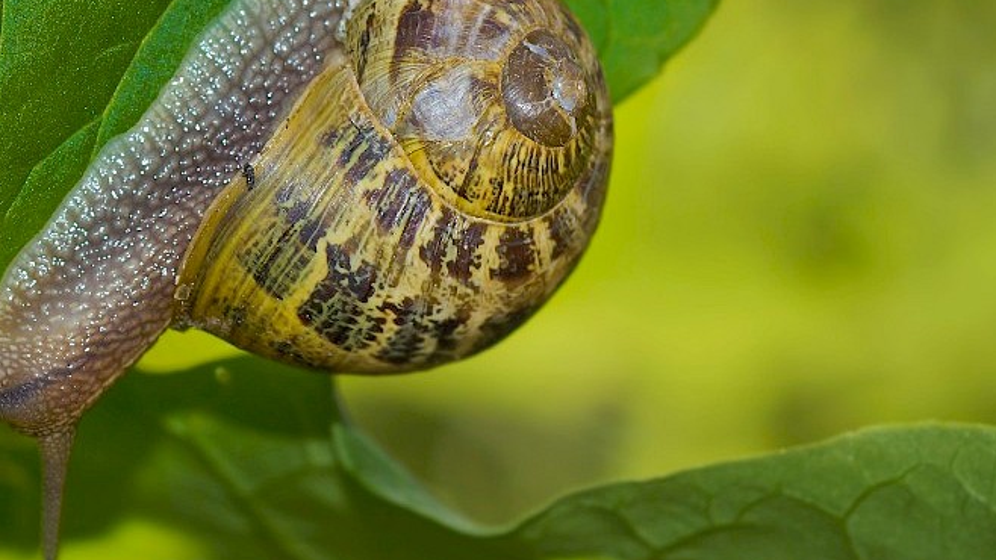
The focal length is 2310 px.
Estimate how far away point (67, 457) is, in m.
0.15
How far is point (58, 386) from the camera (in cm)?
15.4
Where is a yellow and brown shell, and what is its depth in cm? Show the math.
Position in the image: (413, 180)
Edges: (250, 350), (571, 15)
Size in pixels = √((571 − 250)² + (350 − 15)²) = 464 px
Real size ≈ 3.0 cm
Depth = focal length × real size / size in pixels = 2310 × 3.0 / 464 = 14.9 cm
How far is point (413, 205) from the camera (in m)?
0.15
